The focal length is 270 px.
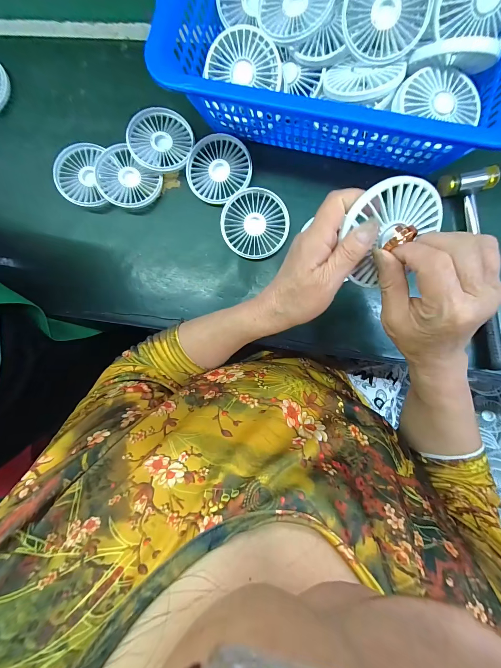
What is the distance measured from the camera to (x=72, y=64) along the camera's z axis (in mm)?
402

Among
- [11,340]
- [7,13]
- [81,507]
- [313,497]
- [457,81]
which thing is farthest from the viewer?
[7,13]

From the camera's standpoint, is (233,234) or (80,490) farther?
(233,234)

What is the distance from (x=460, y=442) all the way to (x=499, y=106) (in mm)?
338

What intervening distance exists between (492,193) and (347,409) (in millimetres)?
332

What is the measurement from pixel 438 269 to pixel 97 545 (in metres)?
0.262

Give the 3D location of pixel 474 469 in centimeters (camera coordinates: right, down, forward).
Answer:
(23.5, 14.2, 28.3)

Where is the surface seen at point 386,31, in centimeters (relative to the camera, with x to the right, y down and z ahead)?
(14.5, -32.3, 28.8)

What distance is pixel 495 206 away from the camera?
34.1 cm

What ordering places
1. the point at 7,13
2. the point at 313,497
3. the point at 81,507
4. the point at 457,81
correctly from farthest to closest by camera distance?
the point at 7,13 > the point at 457,81 > the point at 313,497 > the point at 81,507

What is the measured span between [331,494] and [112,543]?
0.141 m

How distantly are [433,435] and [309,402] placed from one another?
5.38 inches

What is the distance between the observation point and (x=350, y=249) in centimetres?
20.5

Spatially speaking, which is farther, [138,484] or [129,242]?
[129,242]

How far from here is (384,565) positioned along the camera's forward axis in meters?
0.174

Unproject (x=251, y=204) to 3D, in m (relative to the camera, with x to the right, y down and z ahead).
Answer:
(0.001, -0.173, 0.361)

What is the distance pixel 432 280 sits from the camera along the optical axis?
18.2cm

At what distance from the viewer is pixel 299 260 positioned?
212 mm

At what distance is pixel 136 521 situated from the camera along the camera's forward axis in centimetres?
15.8

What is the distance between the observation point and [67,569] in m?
0.136

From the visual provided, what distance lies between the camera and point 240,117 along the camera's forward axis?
0.315 metres

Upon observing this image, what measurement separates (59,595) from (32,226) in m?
0.446

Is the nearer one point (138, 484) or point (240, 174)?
point (138, 484)
